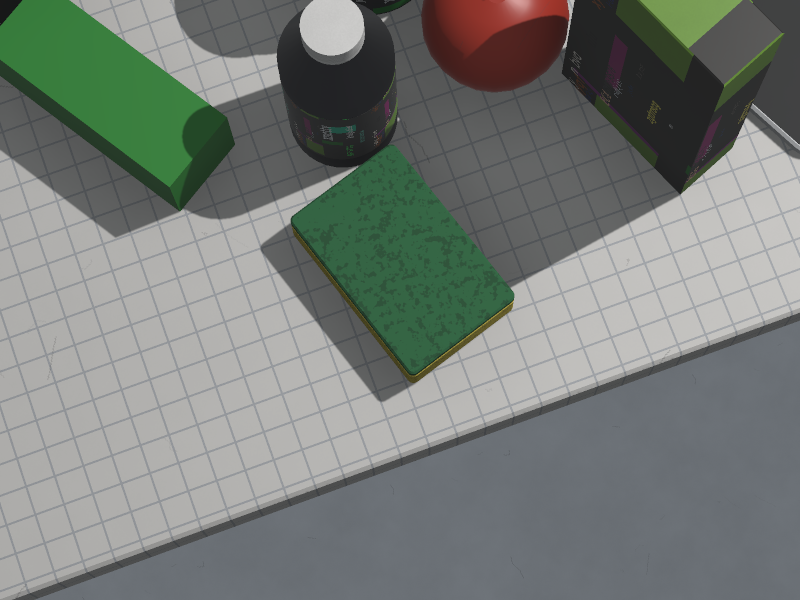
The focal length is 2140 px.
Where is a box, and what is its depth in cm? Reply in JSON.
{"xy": [672, 74], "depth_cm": 99.1}
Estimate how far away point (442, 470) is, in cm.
202.0
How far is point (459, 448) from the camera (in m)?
2.025
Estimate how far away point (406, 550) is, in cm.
200.4
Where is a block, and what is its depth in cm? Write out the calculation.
Pixel: (113, 97)
Edges: (8, 17), (212, 171)
Apparent span = sqrt((212 - 8)^2 + (171 - 17)^2) = 256 px
Actual span ≈ 13.0 cm
Distance = focal length * actual span / apparent span = 2140 * 13.0 / 256 = 108.7 cm
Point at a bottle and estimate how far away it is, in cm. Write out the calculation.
Pixel: (339, 82)
Edges: (282, 86), (395, 80)
Apparent span = sqrt((395 - 282)^2 + (86 - 80)^2) = 113 px
Actual span ≈ 5.5 cm
Distance = focal length * actual span / apparent span = 2140 * 5.5 / 113 = 104.2 cm
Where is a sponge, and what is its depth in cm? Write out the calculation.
Pixel: (402, 263)
Edges: (339, 181), (466, 343)
Apparent span = sqrt((466 - 339)^2 + (343 - 181)^2) = 206 px
Actual span ≈ 10.5 cm
Distance = focal length * actual span / apparent span = 2140 * 10.5 / 206 = 109.1 cm
